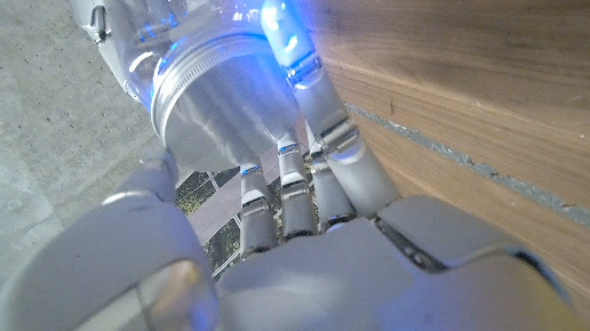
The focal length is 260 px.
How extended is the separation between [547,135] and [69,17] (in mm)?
1015

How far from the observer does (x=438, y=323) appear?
5.0 cm

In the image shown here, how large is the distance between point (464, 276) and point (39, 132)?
1.077 meters

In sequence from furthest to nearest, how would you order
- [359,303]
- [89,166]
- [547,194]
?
[89,166] > [547,194] > [359,303]

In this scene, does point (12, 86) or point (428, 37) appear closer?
point (428, 37)

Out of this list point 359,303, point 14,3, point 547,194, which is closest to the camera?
point 359,303

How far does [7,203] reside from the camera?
2.555 ft

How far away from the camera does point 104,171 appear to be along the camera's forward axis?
34.69 inches

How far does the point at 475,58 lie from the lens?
8.48 inches

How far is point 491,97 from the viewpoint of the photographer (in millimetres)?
222

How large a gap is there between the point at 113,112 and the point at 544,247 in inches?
41.41

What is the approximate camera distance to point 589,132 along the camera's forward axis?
180 millimetres

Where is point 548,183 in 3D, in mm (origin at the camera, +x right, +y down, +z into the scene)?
(212, 14, 222)

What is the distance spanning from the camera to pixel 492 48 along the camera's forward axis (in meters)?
0.201

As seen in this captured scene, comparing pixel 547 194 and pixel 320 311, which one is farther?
pixel 547 194

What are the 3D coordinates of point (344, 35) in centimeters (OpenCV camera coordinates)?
(6.2, -15.1, 33.1)

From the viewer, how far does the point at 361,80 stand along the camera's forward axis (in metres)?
0.356

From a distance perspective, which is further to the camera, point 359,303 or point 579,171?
point 579,171

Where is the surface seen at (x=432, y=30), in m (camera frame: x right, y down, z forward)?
(0.120, -0.109, 0.232)

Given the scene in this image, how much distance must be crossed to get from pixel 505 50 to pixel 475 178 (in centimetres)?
13.4

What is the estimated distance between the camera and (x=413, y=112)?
1.007 ft

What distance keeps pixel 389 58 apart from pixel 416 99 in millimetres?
52

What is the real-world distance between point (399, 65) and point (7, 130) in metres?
1.035
